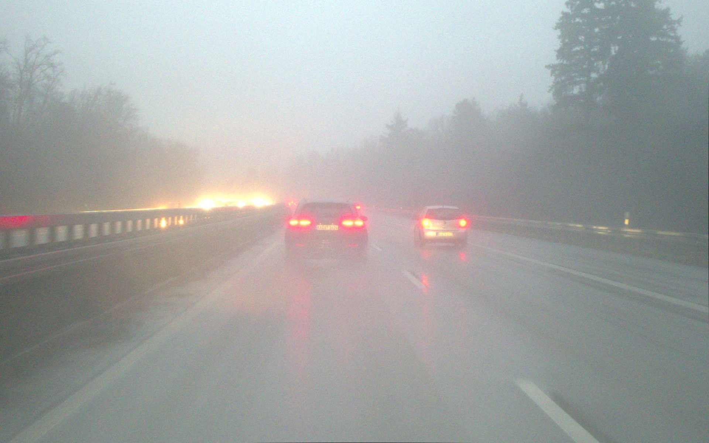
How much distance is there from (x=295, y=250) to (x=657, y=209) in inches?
740

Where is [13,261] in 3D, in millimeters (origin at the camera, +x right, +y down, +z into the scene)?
(-4396, 574, 16425)

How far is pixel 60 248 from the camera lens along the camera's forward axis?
19.2 m

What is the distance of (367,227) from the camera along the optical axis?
27027mm

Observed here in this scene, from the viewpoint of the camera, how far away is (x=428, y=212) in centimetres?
4145

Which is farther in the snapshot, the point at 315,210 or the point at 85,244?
the point at 315,210

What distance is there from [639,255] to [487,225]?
518cm

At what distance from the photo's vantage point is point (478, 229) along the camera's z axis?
41494mm

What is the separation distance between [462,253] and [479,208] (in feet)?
5.23

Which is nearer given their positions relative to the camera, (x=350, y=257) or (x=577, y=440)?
(x=577, y=440)

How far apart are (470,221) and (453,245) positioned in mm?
964

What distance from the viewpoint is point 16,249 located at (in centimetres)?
1658

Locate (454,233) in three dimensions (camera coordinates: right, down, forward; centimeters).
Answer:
(332, 53, 4133)

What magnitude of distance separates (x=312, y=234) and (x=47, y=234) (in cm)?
974

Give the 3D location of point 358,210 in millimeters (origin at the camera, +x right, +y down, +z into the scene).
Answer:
(132, -138, 27138)

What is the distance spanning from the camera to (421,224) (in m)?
41.5

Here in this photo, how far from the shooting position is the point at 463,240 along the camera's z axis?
41426 mm

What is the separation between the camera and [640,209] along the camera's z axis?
41804mm

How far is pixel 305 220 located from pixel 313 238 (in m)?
0.42

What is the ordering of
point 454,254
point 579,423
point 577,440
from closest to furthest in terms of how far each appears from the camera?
point 577,440, point 579,423, point 454,254

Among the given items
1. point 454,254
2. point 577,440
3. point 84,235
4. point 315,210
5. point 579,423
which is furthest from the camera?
point 454,254

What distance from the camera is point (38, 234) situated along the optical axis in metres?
17.9

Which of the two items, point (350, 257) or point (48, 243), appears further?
point (350, 257)
